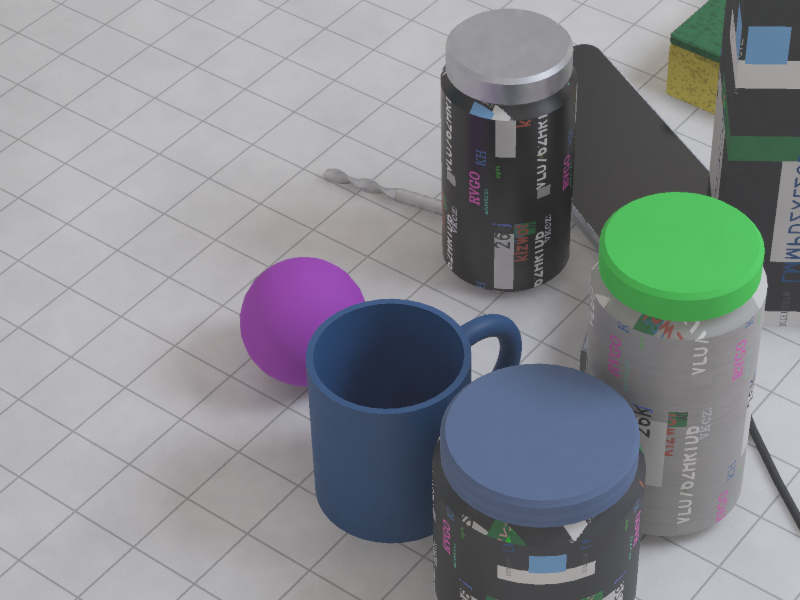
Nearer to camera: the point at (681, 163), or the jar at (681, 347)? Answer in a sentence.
That's the jar at (681, 347).

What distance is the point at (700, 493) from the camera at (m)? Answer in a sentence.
The camera is 0.881 m from the point at (700, 493).

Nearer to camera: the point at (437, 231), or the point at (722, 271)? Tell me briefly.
Closer: the point at (722, 271)

